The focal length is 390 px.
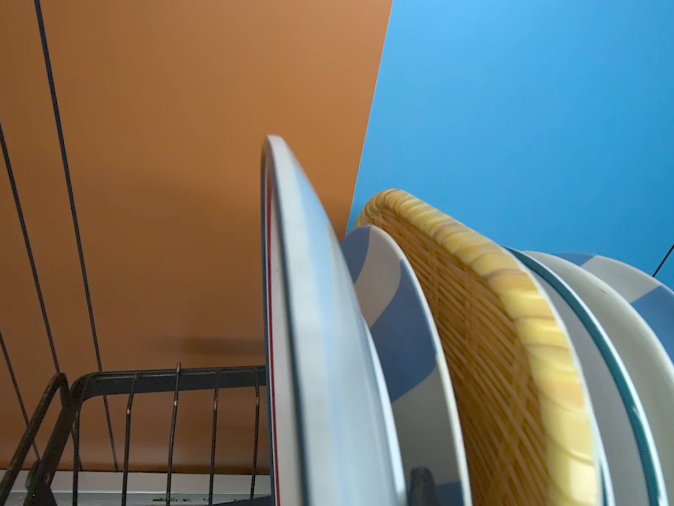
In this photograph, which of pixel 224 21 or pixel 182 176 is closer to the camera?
pixel 224 21

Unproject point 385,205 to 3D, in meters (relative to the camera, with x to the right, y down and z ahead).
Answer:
(0.026, -0.022, 0.195)

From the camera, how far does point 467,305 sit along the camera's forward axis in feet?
0.402

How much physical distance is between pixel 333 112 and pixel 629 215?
0.927ft

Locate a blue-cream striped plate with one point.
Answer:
[406,338]

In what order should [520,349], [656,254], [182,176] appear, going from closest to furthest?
[520,349], [182,176], [656,254]

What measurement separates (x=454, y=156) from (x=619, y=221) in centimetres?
17.7

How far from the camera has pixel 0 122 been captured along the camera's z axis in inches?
11.57

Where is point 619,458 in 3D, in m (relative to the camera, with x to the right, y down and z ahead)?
(0.087, 0.059, 0.107)

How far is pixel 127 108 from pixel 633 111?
37.5 centimetres

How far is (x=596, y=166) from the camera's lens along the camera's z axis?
0.307 m

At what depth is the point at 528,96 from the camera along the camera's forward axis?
0.920 ft

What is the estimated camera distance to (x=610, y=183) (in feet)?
1.029

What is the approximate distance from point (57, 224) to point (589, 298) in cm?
36.4

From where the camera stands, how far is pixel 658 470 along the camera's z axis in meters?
0.103

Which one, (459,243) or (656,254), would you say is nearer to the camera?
(459,243)

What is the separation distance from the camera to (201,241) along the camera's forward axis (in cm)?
33.7

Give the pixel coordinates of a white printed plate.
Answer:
(316, 379)

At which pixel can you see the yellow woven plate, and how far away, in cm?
[508, 350], 10.2 cm

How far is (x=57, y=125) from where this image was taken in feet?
0.967
